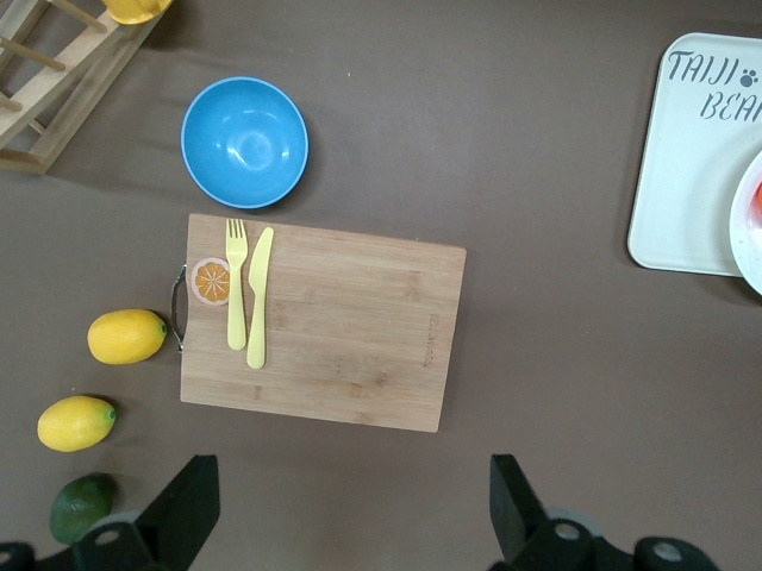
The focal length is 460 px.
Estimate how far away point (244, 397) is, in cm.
58.2
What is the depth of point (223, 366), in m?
0.57
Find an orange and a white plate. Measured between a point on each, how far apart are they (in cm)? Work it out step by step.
Orange: pixel (210, 276), depth ≈ 55.2 cm
White plate: pixel (705, 137), depth ≈ 54.4 cm
Offset across the image ≈ 61.4 cm
Depth offset = 55.2 - 54.4 = 0.8 cm
Distance = √(offset across the image² + depth offset²) = √(61.4² + 0.8²) = 61.4 cm
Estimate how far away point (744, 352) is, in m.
0.59
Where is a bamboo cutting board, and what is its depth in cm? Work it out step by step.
Location: (361, 309)
Opposite edges: (188, 306), (452, 341)
Apparent size = √((452 - 188)² + (341 - 306)²) = 266 px
Real size ≈ 32.5 cm
Distance = focal length · real size / apparent size = 460 · 32.5 / 266 = 56.2 cm
